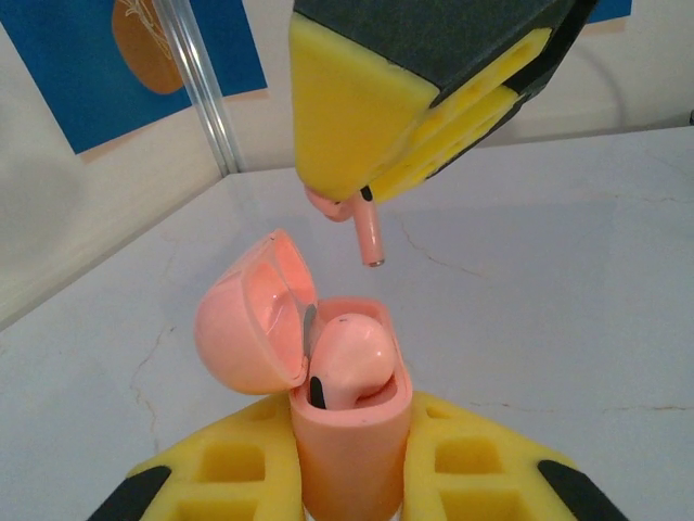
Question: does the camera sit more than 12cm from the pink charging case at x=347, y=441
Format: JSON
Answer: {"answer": false}

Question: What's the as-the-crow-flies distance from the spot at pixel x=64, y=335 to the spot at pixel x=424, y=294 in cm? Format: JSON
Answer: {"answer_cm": 34.9}

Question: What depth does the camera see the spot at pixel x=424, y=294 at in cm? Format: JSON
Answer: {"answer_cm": 33.8}

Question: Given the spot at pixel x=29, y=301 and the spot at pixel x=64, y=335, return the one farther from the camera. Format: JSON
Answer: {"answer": "spot at pixel x=29, y=301"}

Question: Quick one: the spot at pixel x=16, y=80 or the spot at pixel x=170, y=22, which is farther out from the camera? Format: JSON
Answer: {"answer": "spot at pixel x=170, y=22"}

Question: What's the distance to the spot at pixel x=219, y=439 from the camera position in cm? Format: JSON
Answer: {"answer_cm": 6.9}

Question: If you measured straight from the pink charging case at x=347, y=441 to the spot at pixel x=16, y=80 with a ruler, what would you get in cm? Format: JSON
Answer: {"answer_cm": 63.3}

